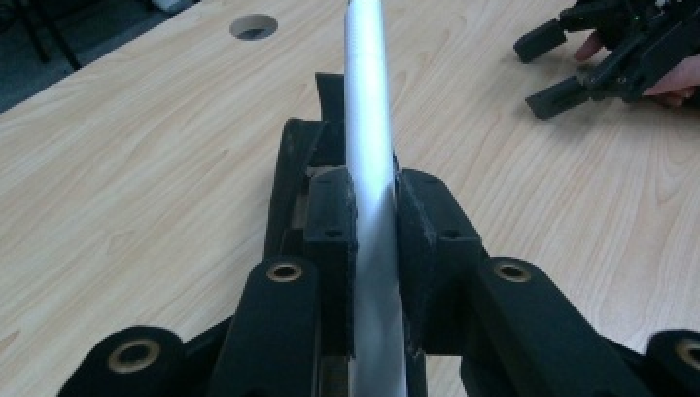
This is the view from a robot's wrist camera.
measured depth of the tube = 11.6 cm
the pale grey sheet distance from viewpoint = Pale grey sheet not found
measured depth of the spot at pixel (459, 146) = 33.3 cm
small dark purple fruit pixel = Not in the image
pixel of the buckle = Buckle not found
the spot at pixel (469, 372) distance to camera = 7.9 cm
